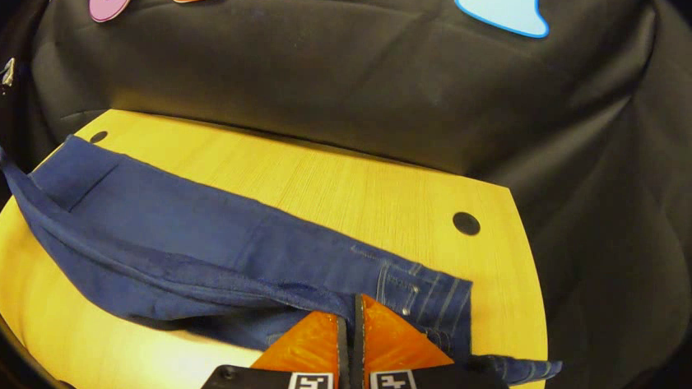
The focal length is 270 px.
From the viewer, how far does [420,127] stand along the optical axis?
448mm

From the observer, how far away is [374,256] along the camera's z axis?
0.34 metres

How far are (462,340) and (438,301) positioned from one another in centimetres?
6.8

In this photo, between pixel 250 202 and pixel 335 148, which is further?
pixel 335 148

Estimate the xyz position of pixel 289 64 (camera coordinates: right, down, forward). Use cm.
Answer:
(-9.4, -23.9, 38.0)

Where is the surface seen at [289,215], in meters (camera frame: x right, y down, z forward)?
(-0.083, 0.035, 0.383)

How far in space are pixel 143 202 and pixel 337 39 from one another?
420mm

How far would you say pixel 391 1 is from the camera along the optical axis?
285 mm

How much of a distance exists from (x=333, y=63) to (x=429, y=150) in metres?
0.25

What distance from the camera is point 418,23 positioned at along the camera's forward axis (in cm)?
30.7

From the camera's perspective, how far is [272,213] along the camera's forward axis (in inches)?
14.84

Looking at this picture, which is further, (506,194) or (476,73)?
(506,194)

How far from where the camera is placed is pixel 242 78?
0.40 metres

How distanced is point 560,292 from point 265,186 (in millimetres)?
824

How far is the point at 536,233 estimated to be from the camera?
0.64m

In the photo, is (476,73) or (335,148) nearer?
(476,73)

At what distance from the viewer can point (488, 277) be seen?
347mm

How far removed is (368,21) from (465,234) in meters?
0.41

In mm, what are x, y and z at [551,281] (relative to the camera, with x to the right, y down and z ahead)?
(610, 303, 578)

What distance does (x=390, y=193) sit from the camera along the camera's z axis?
18.17 inches

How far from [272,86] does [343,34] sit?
0.524 ft
